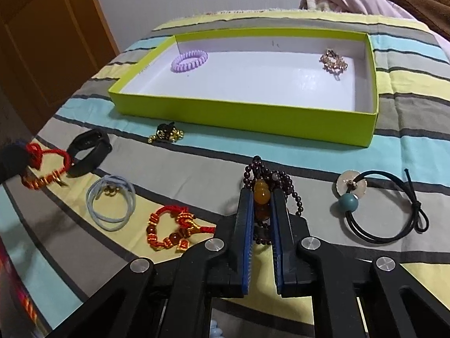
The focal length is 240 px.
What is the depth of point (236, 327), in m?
0.102
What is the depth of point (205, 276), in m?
0.064
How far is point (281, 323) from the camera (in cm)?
10.2
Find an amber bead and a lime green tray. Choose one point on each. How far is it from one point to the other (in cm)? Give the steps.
Amber bead: pixel (261, 192), depth ~ 12.0 cm
Lime green tray: pixel (245, 116), depth ~ 19.2 cm
Difference in the image plane ~ 4.6 cm
Depth difference = 19.2 - 12.0 = 7.2 cm
Total distance = sqrt(difference in the image plane**2 + depth difference**2) = sqrt(4.6**2 + 7.2**2) = 8.5 cm
